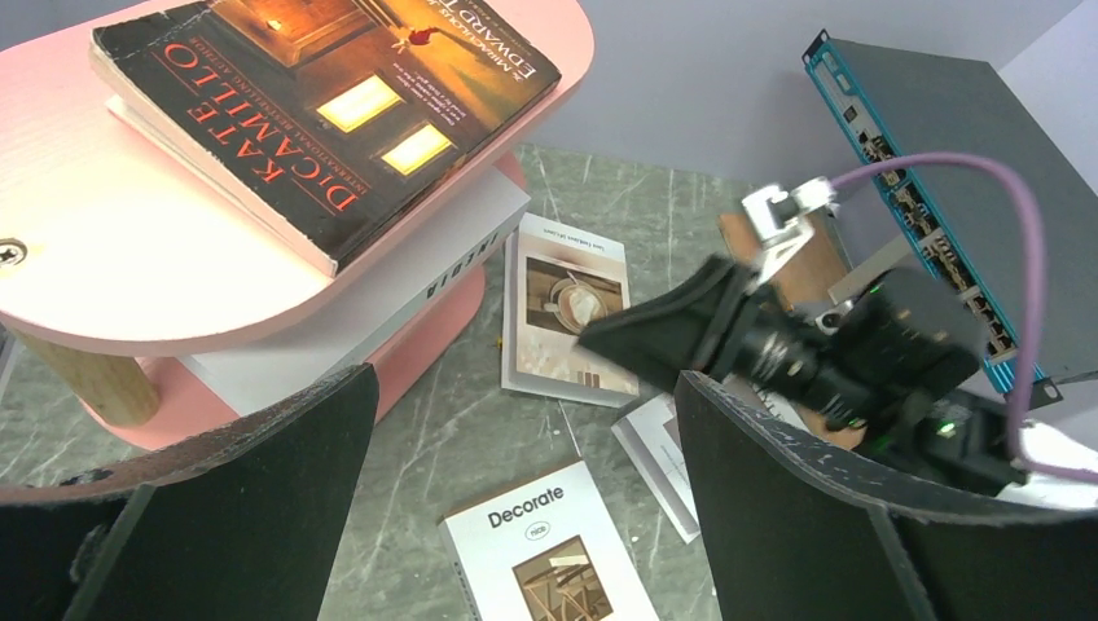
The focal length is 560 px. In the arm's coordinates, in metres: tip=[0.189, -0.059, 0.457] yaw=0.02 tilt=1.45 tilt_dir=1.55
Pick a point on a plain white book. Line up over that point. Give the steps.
Plain white book: at (543, 566)
Spot straight below the gripper: (369, 576)
Offset right in the picture ≈ 0.151 m
Offset up in the picture ≈ 0.012 m
Picture right, in the arm's axes = (cos(yaw), sin(yaw)) = (cos(0.02), sin(0.02)) = (1.000, 0.020)
Picture up, in the arm's axes = (-sin(yaw), cos(yaw)) = (-0.020, 1.000)
Move = offset right × picture right + offset up × picture up = 0.151 × (1.000, 0.020) + 0.012 × (-0.020, 1.000) = (0.151, 0.015) m
Target = tip + move = (0.189, -0.059) + (0.151, 0.015) = (0.340, -0.044) m
Length of the move = √(0.151² + 0.015²) = 0.152 m
Lined up already (within 0.02 m)? 0.152 ≥ 0.02, so no
